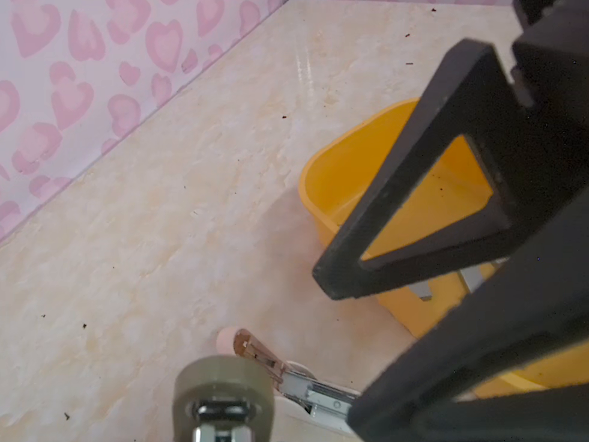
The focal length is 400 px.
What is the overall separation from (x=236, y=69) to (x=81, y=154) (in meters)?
0.27

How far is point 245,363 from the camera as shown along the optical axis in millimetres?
101

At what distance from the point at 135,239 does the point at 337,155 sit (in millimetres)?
230

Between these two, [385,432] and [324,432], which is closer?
[385,432]

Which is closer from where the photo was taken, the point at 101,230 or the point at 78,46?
the point at 101,230

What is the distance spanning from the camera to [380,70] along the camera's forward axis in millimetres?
550

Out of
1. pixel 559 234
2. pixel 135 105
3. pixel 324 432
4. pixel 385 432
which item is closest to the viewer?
pixel 559 234

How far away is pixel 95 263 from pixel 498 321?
420mm

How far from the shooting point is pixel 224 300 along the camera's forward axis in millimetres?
355

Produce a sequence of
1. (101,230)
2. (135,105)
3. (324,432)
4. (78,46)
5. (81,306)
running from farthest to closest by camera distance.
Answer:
(135,105) > (78,46) > (101,230) > (81,306) > (324,432)

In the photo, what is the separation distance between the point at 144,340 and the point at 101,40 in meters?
0.41

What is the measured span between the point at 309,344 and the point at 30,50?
0.47 metres

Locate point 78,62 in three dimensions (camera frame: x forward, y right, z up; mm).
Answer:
(514, -298, 204)

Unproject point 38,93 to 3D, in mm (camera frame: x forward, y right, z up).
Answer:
(481, -337, 156)

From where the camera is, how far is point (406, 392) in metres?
0.08

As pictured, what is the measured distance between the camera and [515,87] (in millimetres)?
127

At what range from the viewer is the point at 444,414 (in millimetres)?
93

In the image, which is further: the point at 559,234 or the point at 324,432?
the point at 324,432

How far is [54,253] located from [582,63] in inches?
18.95

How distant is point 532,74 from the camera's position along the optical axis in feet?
0.37

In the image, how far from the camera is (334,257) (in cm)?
13.4

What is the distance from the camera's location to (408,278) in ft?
0.47

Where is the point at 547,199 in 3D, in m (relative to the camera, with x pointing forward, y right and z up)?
(0.136, 0.073, 0.005)
